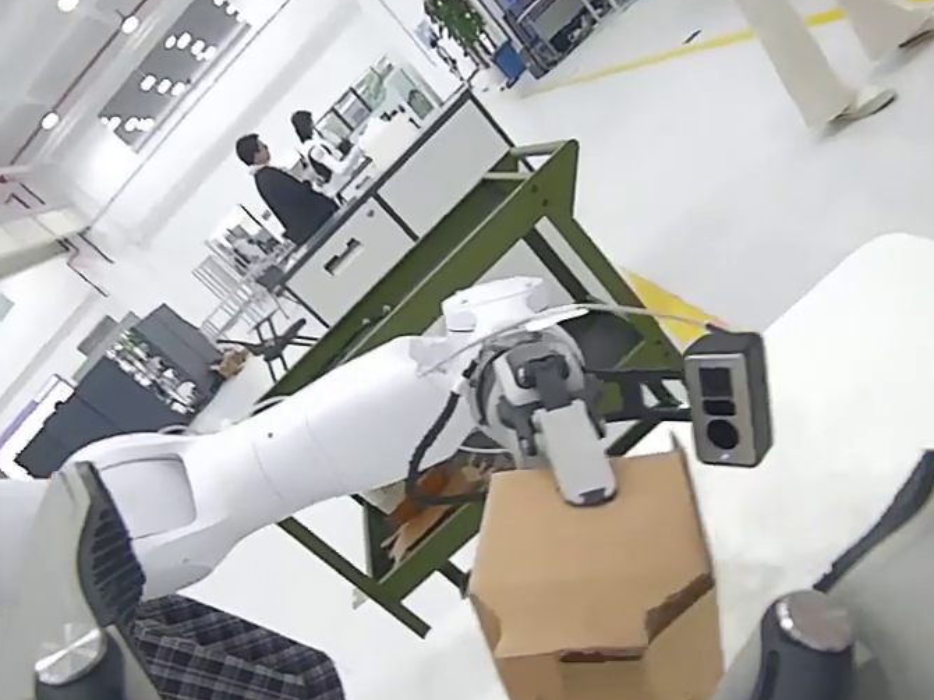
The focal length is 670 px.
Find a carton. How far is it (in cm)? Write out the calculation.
Pixel: (605, 593)
Edge pixels: (479, 624), (714, 588)
Size in the image = sqrt((714 - 479)**2 + (624 - 588)**2) = 238 px
Physical size ~ 8.1 cm
Distance = focal length * physical size / size in the image = 670 * 8.1 / 238 = 22.8 cm
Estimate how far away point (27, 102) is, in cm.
539.4
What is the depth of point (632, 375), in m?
0.39
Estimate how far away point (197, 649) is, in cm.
71.6
